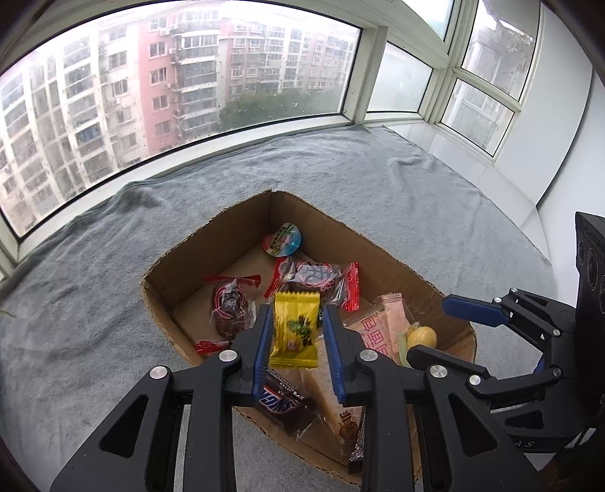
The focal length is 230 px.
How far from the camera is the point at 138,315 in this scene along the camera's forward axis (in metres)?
0.191

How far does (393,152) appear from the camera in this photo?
527mm

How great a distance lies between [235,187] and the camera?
0.337 m

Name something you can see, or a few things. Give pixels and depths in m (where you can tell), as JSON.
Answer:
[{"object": "jelly cup", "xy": [283, 239], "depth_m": 0.246}, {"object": "yellow candy packet", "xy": [296, 329], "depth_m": 0.116}, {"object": "yellow ball candy", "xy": [421, 336], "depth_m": 0.167}, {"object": "open cardboard box", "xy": [212, 242], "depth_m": 0.209}, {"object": "white ledge", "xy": [492, 170]}]

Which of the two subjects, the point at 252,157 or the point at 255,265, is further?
the point at 252,157

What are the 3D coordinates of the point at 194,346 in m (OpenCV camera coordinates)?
(-0.090, 0.083, 0.178)

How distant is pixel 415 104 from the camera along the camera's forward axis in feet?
2.889

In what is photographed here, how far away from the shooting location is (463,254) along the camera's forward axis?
12.65 inches

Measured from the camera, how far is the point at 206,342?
16.7 cm

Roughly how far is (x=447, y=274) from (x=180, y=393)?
0.342 m

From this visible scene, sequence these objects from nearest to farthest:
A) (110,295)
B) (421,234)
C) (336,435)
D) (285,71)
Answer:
(336,435)
(110,295)
(421,234)
(285,71)

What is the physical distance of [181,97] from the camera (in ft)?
0.964

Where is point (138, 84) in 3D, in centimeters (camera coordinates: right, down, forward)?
(-24.5, -25.6, 22.3)

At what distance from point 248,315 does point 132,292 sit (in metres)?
0.140

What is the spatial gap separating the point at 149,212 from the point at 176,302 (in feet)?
0.542

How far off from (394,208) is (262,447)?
374 mm

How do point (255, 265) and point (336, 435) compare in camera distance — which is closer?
point (336, 435)

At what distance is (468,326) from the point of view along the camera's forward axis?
169mm
